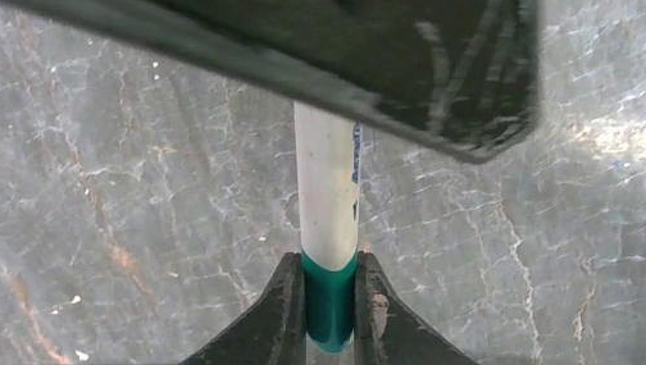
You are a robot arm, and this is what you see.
Q: Please tell me the depth of the spot at column 214, row 275 as seen from the camera. (Unit: centimeters) Answer in a sentence.
A: The camera is 36.2 centimeters from the spot at column 214, row 275.
Q: Could you estimate how far the spot at column 298, row 320 is from the camera in centimeters? Answer in a sentence.
A: Its depth is about 9.9 centimeters.
Q: Would the spot at column 135, row 56 be more than 20 centimeters from the camera in this shot?
A: yes
Q: Can you see whether the spot at column 622, row 341 or the spot at column 387, row 126 is farther from the camera? Answer in a sentence.
A: The spot at column 622, row 341, it's more distant.
Q: quick q: the spot at column 319, row 97 under 3.3 centimeters from the cam?
A: no
Q: What's the distance between the spot at column 135, row 56 and the spot at column 298, row 320 in centimeters? Tell me briefly.
A: About 27.6 centimeters, straight-line.
Q: Taking depth into account, what's the distance between the spot at column 622, row 341 and the spot at column 387, row 126 in centimeters? Tell me briefly.
A: 30.4 centimeters
